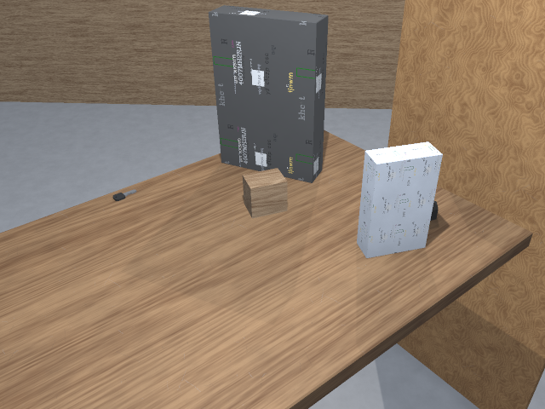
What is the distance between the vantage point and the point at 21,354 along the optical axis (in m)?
0.618

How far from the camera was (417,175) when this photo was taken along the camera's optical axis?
2.266ft

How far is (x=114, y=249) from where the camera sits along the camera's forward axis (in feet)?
2.576

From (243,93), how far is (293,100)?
0.096m

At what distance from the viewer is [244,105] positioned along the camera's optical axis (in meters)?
0.909

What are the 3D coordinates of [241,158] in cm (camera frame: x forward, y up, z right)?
(97.7, 8.8, -6.0)

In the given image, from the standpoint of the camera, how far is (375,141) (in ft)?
9.667

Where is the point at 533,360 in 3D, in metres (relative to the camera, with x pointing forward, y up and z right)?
(1.280, -0.396, 0.661)

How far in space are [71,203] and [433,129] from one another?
184.8 cm

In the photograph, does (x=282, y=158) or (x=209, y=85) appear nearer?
(x=282, y=158)

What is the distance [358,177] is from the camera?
0.948 metres

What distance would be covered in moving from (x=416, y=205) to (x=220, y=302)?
12.15 inches

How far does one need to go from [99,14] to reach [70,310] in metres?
2.938

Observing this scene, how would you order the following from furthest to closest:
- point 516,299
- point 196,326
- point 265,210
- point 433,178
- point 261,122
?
point 516,299 → point 261,122 → point 265,210 → point 433,178 → point 196,326

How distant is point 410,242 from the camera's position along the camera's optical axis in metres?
0.758

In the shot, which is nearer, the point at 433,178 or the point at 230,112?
the point at 433,178

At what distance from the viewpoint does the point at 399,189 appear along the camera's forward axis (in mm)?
697
